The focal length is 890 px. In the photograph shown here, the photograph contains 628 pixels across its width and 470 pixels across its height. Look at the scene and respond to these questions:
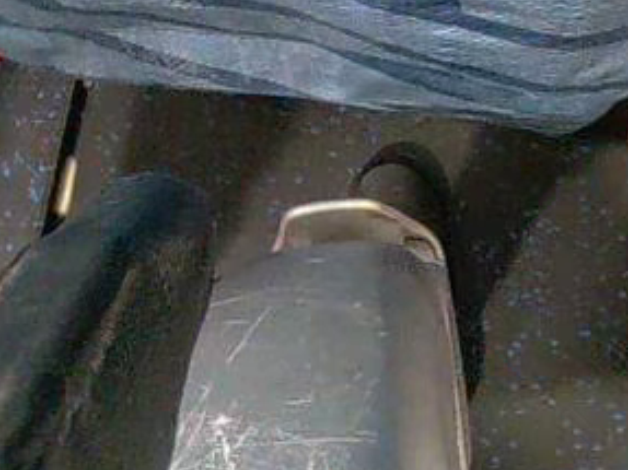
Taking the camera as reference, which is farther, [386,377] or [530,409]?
[530,409]

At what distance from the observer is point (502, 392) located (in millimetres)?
628

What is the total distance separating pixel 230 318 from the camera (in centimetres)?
17.9

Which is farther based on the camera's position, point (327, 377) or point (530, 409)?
point (530, 409)

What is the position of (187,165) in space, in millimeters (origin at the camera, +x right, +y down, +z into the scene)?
(-91, -51, 644)

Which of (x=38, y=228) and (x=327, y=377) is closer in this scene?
(x=327, y=377)

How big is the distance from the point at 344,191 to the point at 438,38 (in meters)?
0.375

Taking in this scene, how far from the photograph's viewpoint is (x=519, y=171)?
596 millimetres

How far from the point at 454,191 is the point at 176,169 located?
0.200m

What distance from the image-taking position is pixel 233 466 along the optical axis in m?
0.128

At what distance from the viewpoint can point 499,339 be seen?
2.035ft

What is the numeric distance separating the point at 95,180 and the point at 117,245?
1.980 ft

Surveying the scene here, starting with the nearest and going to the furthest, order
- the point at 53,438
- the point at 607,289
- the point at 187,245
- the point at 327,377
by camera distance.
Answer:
the point at 53,438
the point at 187,245
the point at 327,377
the point at 607,289

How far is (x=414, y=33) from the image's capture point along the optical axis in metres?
0.251

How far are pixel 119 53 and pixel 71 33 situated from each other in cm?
2.2

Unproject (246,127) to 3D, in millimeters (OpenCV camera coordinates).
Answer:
(-48, -77, 630)

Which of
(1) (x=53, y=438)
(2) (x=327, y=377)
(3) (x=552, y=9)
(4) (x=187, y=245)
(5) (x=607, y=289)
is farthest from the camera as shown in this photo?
(5) (x=607, y=289)

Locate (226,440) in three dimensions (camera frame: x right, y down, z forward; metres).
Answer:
(-0.012, 0.029, 0.133)

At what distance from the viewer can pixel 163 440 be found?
0.293 feet

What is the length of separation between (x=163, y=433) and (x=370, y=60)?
0.241 m

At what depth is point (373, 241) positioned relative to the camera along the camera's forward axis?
271 mm

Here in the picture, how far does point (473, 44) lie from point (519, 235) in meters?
0.368

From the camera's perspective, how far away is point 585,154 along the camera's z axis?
58.5cm
